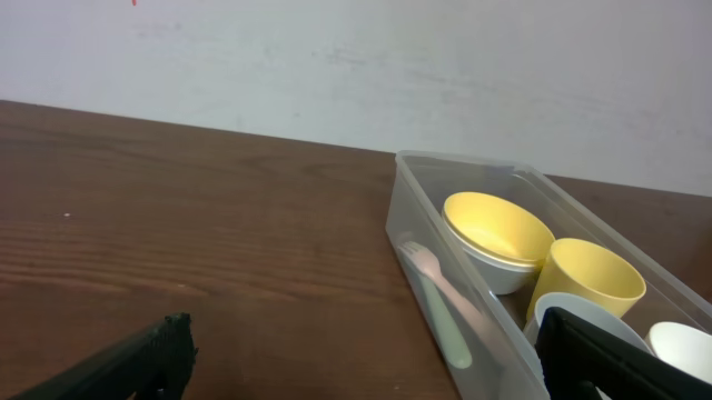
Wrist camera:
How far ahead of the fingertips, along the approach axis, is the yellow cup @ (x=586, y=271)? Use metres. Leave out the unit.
0.197

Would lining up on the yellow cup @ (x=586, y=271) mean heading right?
Yes

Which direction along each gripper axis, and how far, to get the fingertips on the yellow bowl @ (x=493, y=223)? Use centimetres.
right 15.8 / down 13.9 / forward 29.8

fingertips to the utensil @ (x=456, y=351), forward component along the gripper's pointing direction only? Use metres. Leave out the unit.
0.142

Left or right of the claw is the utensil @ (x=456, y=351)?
right

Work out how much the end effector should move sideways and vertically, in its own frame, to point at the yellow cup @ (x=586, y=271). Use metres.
right 0.210 / down 0.131

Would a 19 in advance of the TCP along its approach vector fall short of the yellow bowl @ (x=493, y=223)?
No

